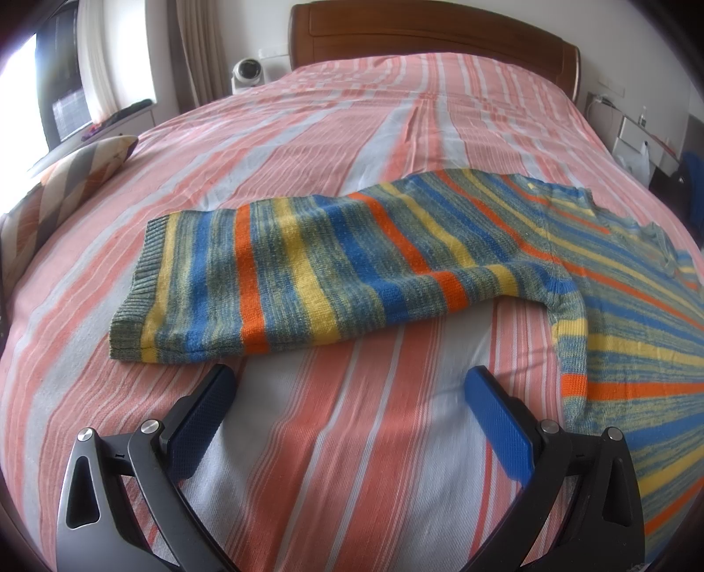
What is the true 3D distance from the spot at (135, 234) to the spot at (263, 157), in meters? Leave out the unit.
0.142
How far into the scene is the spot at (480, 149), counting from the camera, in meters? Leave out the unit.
0.258
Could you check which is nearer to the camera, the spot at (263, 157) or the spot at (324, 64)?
spot at (263, 157)
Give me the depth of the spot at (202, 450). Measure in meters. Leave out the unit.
0.068
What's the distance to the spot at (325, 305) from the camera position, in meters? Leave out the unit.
0.106
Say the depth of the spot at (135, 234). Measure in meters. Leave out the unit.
0.161
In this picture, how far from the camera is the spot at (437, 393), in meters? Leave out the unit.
0.092
